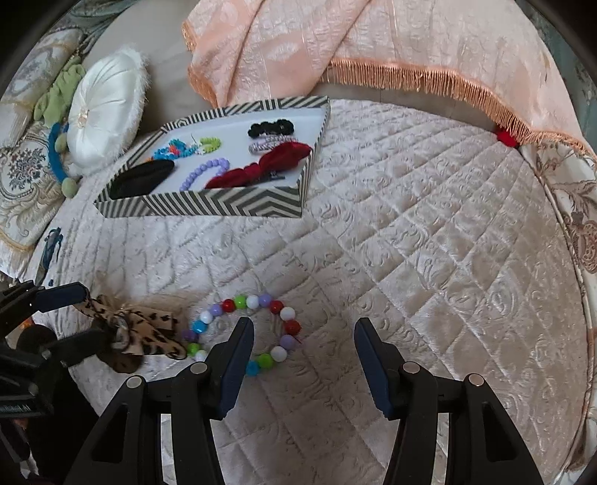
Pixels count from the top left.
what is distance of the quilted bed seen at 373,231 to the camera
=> 181 mm
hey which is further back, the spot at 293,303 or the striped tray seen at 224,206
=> the striped tray seen at 224,206
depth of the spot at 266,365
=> 126 mm
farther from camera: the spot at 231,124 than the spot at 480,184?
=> yep
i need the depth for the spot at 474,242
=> 160 mm
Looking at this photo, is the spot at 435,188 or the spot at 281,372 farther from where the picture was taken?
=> the spot at 435,188
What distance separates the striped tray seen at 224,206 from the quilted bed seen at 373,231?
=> 134 mm
